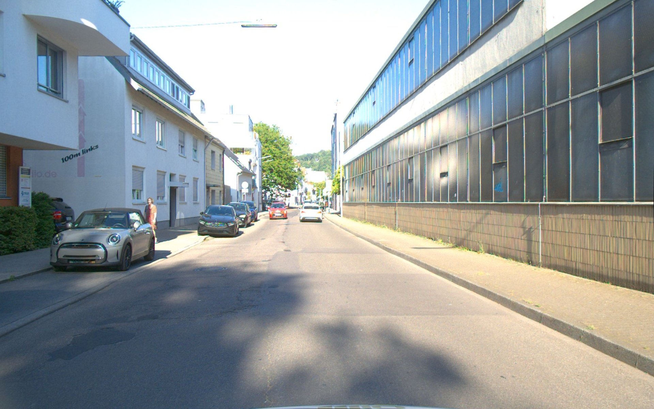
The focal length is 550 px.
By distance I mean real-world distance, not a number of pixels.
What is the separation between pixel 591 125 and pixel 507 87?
3727 millimetres

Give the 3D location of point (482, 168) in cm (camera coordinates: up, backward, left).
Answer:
(89, -1566, -426)

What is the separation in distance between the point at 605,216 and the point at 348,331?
5.38 m

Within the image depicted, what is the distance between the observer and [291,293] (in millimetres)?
9479

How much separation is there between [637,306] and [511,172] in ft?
21.2

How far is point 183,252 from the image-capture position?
62.3 ft

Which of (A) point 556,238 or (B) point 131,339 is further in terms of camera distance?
(A) point 556,238

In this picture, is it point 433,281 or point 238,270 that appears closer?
point 433,281

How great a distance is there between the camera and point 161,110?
2890 cm

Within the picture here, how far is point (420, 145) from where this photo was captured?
22.8 metres

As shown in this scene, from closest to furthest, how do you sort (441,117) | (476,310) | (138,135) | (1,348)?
(1,348) → (476,310) → (441,117) → (138,135)

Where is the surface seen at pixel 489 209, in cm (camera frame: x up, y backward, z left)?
(-21, -1471, -422)

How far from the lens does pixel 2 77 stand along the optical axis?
13.8 metres

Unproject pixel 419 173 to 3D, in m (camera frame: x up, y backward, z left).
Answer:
(1.08, -22.65, -3.59)

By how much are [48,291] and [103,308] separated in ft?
8.32

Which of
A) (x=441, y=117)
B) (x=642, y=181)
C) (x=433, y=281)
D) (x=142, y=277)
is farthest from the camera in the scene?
(x=441, y=117)

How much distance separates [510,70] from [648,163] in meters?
5.61

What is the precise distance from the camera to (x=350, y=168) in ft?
152

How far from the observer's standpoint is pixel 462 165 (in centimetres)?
1696

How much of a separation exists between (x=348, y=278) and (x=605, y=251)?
4807 mm

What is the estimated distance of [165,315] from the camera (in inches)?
315

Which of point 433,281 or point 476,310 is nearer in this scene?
point 476,310

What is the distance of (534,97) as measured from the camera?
12.2 metres
